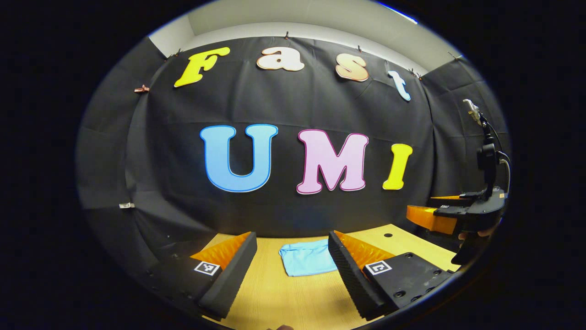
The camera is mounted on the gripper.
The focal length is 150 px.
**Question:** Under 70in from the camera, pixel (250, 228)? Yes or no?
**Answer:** yes

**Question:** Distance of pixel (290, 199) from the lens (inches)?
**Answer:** 25.5in

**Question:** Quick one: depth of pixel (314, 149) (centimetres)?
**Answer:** 62.4cm

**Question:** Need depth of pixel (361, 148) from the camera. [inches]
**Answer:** 25.7in

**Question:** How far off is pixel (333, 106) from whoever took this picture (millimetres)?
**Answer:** 605mm

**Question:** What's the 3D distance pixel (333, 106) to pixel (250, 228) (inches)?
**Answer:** 30.7in

